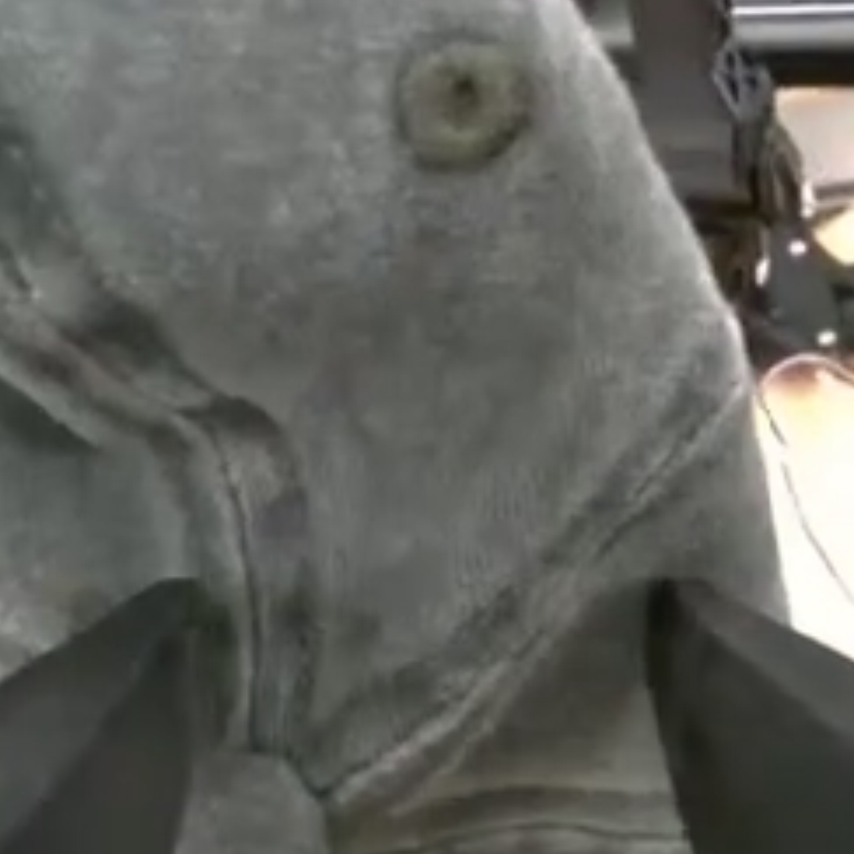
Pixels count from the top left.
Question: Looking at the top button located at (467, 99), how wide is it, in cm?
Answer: Something like 1.1 centimeters.

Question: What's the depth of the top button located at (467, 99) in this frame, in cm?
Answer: Somewhere near 9.2 centimeters.

